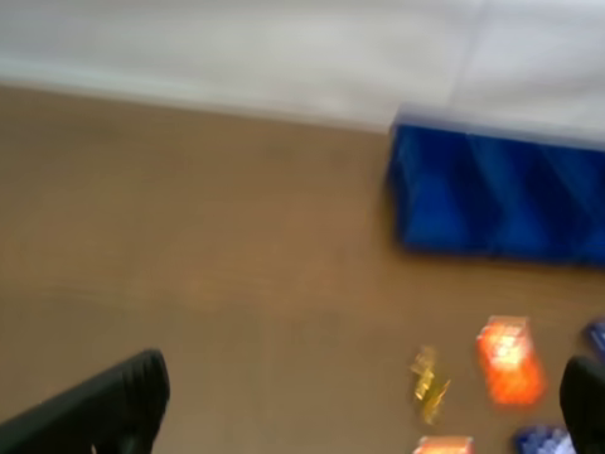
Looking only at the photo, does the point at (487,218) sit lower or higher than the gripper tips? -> higher
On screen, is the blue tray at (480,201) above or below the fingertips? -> above
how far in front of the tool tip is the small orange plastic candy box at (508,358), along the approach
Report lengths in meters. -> approx. 0.204 m
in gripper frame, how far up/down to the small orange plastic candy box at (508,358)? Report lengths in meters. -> down: 0.186 m
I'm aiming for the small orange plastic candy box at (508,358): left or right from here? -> right
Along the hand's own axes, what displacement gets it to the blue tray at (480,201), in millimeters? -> right: 112 mm, down: 96 mm, forward: 341 mm
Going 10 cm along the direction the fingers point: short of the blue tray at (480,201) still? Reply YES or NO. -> YES
